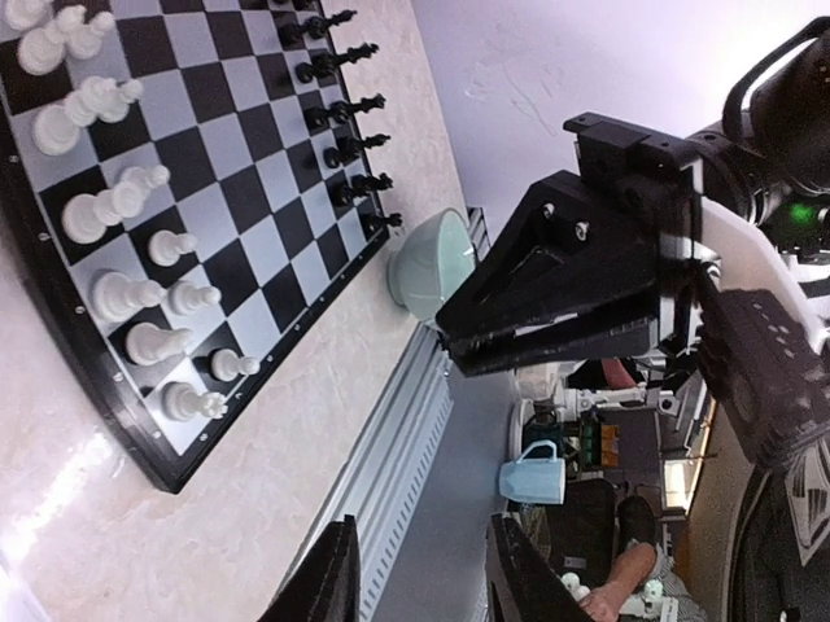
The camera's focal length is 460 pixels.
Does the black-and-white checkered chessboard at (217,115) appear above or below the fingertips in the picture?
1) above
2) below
1)
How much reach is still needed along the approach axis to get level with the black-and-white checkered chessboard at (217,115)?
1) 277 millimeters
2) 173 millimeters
2)
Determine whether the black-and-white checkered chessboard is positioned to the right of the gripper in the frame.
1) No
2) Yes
1)
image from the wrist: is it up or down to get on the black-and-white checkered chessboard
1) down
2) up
2)
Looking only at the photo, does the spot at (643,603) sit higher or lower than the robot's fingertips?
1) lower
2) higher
1)
